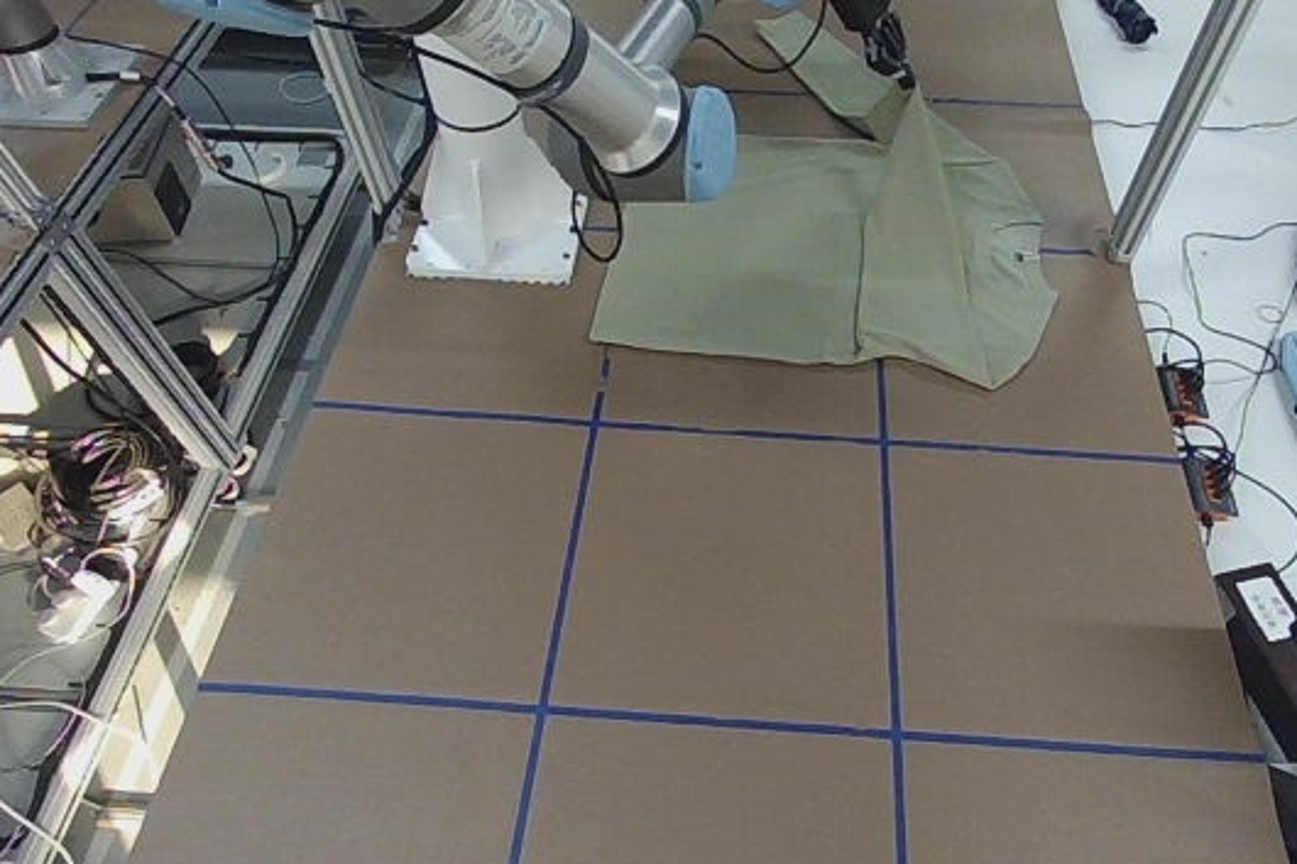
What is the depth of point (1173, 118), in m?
1.228
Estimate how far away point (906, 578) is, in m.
1.119
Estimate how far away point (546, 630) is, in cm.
107.9
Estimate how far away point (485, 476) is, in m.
1.198
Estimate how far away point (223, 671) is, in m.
1.045
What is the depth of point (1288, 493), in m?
1.315
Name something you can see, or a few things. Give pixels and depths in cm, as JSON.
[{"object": "dark folded umbrella", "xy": [1136, 25], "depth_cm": 196.2}, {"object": "aluminium frame post", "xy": [1224, 52], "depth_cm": 113.2}]
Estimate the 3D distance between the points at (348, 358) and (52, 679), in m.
1.087
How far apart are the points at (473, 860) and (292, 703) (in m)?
0.285
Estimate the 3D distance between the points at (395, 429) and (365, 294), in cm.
26.9
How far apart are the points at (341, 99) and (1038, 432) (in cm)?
108.6
